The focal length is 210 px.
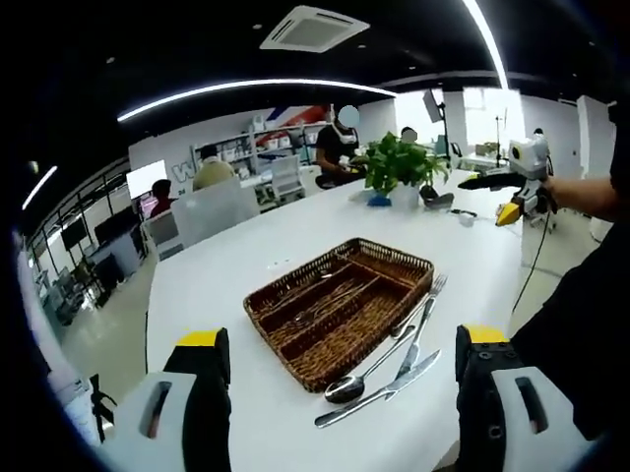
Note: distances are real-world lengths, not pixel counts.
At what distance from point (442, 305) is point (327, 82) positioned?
4865mm

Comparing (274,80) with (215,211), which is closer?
(215,211)

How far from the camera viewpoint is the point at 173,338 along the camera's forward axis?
1.173ft

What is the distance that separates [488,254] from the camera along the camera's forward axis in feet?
1.57

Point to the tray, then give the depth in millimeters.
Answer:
[379,310], 388 millimeters

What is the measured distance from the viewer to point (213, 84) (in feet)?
8.10

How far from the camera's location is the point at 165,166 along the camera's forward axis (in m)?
3.58

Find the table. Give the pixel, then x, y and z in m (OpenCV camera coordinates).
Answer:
(236, 275), at (-0.307, 0.105, 0.589)

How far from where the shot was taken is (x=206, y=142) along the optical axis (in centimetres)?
403.6

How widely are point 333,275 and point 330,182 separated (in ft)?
5.43

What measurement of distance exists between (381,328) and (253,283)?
37.9 cm

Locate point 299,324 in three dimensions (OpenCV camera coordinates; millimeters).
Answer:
(-70, 163, 383)

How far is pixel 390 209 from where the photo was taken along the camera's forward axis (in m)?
0.89

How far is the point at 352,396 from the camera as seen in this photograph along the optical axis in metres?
0.23

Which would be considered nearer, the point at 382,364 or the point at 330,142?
the point at 382,364

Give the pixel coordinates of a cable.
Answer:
[533,265]

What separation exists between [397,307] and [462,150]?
534.7cm

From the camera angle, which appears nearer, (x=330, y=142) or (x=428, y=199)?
(x=428, y=199)

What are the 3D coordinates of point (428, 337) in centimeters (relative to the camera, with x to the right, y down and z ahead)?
(16.2, 16.6, 30.9)

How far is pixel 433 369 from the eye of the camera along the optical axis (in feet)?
0.83
